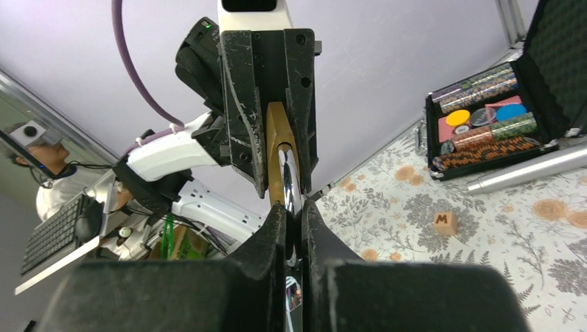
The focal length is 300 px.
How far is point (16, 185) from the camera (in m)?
2.165
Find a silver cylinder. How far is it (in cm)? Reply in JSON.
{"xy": [567, 159], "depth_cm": 45.4}
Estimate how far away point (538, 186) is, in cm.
48.3
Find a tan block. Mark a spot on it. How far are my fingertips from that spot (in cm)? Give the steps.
Where the fingertips would meet: at (294, 206), depth ≈ 14.9 cm
Tan block: at (445, 218), depth ≈ 51.4 cm
Forward = object depth - fingertip depth = 51.4 - 14.9 = 36.5 cm
Right of the fingertips ≈ 25.8 cm
Down from the fingertips ≈ 6.6 cm
Total distance = sqrt(forward^2 + right^2 + down^2) = sqrt(36.5^2 + 25.8^2 + 6.6^2) = 45.2 cm
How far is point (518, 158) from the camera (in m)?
0.513
